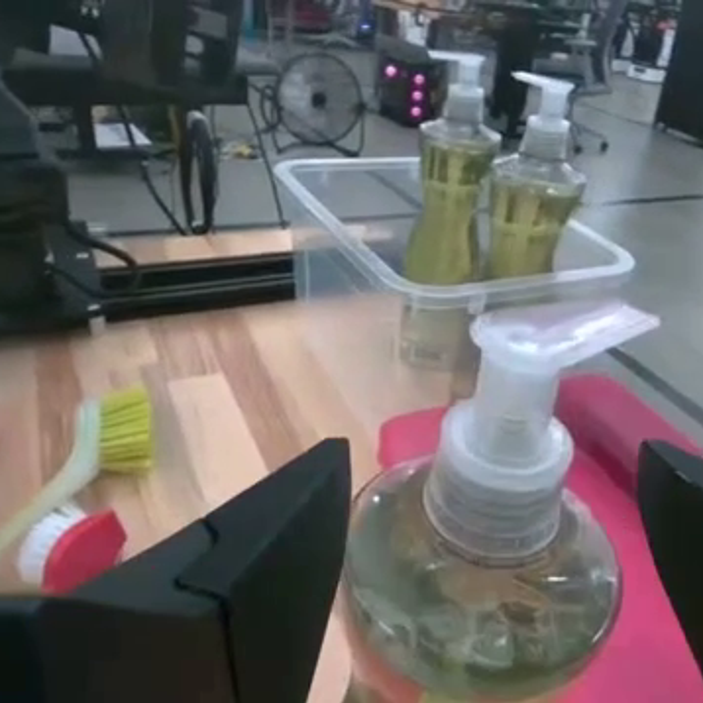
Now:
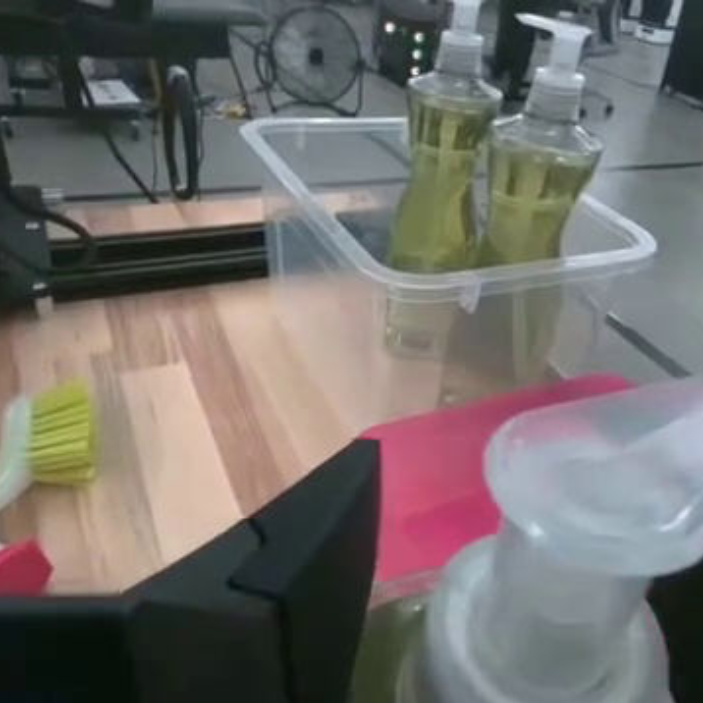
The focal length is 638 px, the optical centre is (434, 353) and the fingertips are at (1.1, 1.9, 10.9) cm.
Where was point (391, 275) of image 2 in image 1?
[413, 287]
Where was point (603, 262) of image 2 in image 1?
[589, 276]
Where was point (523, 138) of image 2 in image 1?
[519, 174]
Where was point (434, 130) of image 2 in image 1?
[443, 168]
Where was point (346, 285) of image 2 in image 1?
[366, 306]
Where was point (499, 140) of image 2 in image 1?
[499, 176]
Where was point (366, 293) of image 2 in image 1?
[385, 312]
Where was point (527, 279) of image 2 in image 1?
[524, 290]
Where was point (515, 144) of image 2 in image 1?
[512, 179]
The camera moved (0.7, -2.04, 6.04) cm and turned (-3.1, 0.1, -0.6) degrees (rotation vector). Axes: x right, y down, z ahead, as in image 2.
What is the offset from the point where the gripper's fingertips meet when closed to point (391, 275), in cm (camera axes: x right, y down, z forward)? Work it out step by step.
Match in image 1: (413, 287)
Lens distortion: small
Without the rotation = (413, 287) rotated by (3.1, -0.1, 0.6) degrees = (413, 252)
Shift in y = 252 − 275 = -23 px
Pixels from centre = 252 − 353 = -101 px
Depth = (focal length × move down − pixels from centre × move ahead) ÷ shift = (638 × (-2.04) − (-101) × 6.04) ÷ (-23) = (-1301.52 − (-610.04)) ÷ (-23) = -691.48 ÷ (-23) = 30.1 cm
Right of the camera = (x − centre x) × depth ÷ focal length = (391 − 434) × 30.1 ÷ 638 = -2.0 cm
Down from the camera = (y − centre y) × depth ÷ focal length = (275 − 353) × 30.1 ÷ 638 = -3.7 cm
From the fingertips = (right, down, depth) − fingertips = (-2.0, -3.7, 30.1) − (1.1, 1.9, 10.9) = (-3.1, -5.6, 19.2) cm
Between the fingers? no
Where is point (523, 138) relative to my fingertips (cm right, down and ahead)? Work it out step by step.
Match in image 1: (519, 174)
Lens distortion: small
Without the rotation = (519, 174) rotated by (3.1, -0.1, 0.6) degrees = (521, 137)
Shift in x = 521 − 523 = -2 px, too small to triangulate
Depth ≈ 33.4 cm
Right of the camera = (x − centre x) × depth ÷ focal length = (523 − 434) × 33.4 ÷ 638 = 4.7 cm
Down from the camera = (y − centre y) × depth ÷ focal length = (138 − 353) × 33.4 ÷ 638 = -11.3 cm
From the fingertips = (right, down, depth) − fingertips = (4.7, -11.3, 33.4) − (1.1, 1.9, 10.9) = (3.6, -13.2, 22.5) cm
Between the fingers? no
